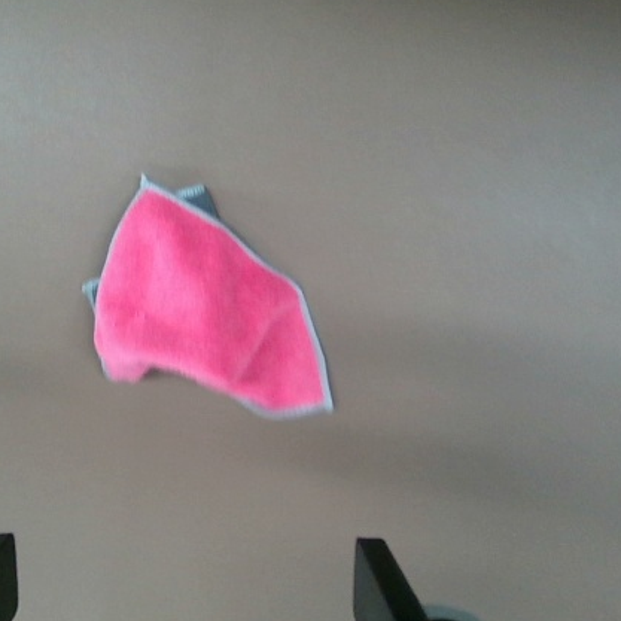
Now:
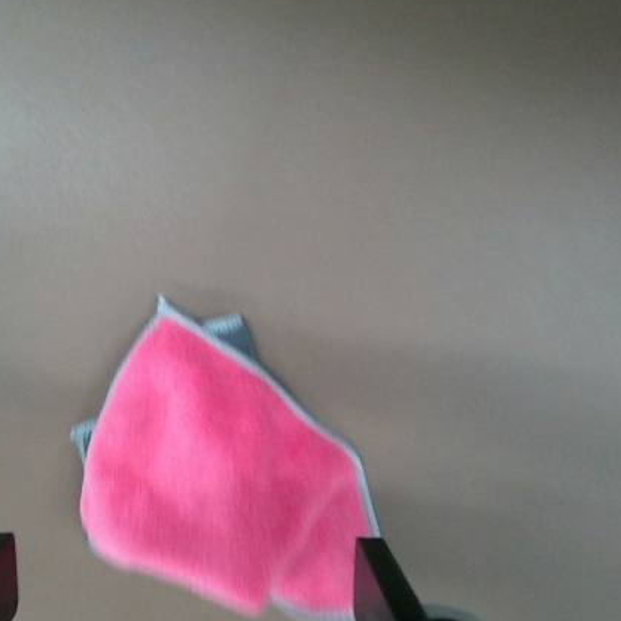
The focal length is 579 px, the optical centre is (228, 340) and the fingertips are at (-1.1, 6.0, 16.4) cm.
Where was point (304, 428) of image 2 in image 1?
[256, 266]
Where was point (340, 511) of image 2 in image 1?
[288, 327]
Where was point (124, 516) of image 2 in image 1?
[127, 332]
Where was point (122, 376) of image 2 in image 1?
[118, 235]
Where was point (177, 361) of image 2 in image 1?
[158, 221]
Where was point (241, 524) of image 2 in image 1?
[212, 327]
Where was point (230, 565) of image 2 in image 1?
[205, 352]
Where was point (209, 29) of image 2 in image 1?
out of view
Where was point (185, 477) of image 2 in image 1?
[170, 300]
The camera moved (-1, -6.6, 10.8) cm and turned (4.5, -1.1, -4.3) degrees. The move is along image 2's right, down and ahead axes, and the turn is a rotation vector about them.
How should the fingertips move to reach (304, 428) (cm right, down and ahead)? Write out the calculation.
Match in image 1: (256, 266)
Lens distortion: small
With the camera's turn undone = (256, 266) rotated by (-4.5, 1.1, 4.3) degrees = (271, 314)
Disparity in y = 314 - 428 = -114 px
Pixels from centre = 314 - 340 = -26 px
Depth = (focal length * move down - pixels from centre * move ahead) / disparity = (579 * (-6.6) - (-26) * 10.8) / (-114) = (-3821.4 - (-280.8)) / (-114) = -3540.6 / (-114) = 31.1 cm
Right of the camera = (x - centre x) * depth / focal length = (304 - 228) * 31.1 / 579 = 4.1 cm
Down from the camera = (y - centre y) * depth / focal length = (428 - 340) * 31.1 / 579 = 4.7 cm
Offset = (right, down, depth) - fingertips = (4.1, 4.7, 31.1) - (-1.1, 6.0, 16.4) = (5.2, -1.3, 14.7) cm
Between the fingers? no
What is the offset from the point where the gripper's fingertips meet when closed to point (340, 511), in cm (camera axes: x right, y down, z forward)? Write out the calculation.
Match in image 1: (288, 327)
Lens distortion: small
With the camera's turn undone = (288, 327) rotated by (-4.5, 1.1, 4.3) degrees = (298, 377)
Disparity in y = 377 - 511 = -134 px
Pixels from centre = 377 - 340 = 37 px
Depth = (focal length * move down - pixels from centre * move ahead) / disparity = (579 * (-6.6) - 37 * 10.8) / (-134) = (-3821.4 - 399.6) / (-134) = -4221 / (-134) = 31.5 cm
Right of the camera = (x - centre x) * depth / focal length = (340 - 228) * 31.5 / 579 = 6.1 cm
Down from the camera = (y - centre y) * depth / focal length = (511 - 340) * 31.5 / 579 = 9.3 cm
Offset = (right, down, depth) - fingertips = (6.1, 9.3, 31.5) - (-1.1, 6.0, 16.4) = (7.2, 3.3, 15.1) cm
Between the fingers? no
